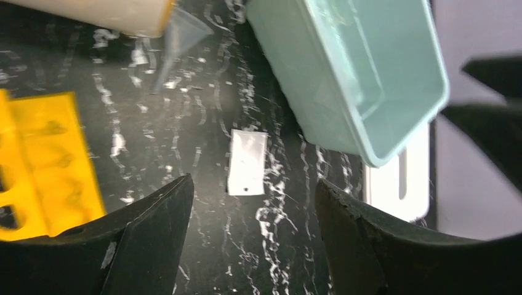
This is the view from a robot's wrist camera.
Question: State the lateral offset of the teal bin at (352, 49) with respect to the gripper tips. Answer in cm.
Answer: 17.9 cm to the right

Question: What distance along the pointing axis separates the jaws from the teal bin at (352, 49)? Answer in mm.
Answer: 371 mm

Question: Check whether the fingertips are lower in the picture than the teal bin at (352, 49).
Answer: yes

